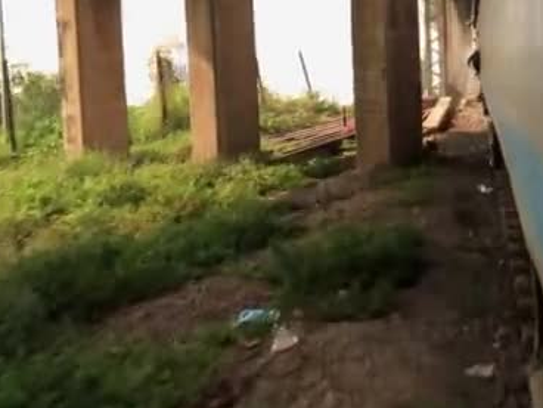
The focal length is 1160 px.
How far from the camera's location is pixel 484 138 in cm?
1621

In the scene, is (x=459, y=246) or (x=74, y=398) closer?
(x=74, y=398)

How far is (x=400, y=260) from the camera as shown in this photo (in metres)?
7.17

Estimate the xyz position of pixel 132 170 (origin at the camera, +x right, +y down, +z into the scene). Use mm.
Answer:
(-1704, -406, 14119)

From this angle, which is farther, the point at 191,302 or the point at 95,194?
the point at 95,194

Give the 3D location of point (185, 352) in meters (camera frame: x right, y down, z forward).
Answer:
(-0.45, 0.78, 6.08)

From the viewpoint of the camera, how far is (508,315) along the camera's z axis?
6414 millimetres

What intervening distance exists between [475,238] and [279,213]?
8.08 feet

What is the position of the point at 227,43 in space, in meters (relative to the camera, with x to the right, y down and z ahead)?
(-0.54, -1.98, 14.33)

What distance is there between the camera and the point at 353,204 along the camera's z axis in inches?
409

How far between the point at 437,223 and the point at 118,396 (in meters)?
3.98

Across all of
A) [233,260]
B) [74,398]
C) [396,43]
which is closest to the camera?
[74,398]

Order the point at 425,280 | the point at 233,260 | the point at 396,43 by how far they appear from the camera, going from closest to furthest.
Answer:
the point at 425,280 < the point at 233,260 < the point at 396,43

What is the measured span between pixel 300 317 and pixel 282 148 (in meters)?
9.37

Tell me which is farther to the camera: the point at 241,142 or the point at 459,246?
the point at 241,142

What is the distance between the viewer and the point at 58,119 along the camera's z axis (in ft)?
70.0

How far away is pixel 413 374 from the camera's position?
551 cm

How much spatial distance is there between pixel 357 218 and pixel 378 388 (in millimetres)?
4193

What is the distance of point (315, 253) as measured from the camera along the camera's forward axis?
7.31m

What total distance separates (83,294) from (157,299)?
50 centimetres

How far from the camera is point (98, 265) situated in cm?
816

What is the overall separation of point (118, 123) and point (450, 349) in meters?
10.2

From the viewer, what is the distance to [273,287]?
7410 millimetres
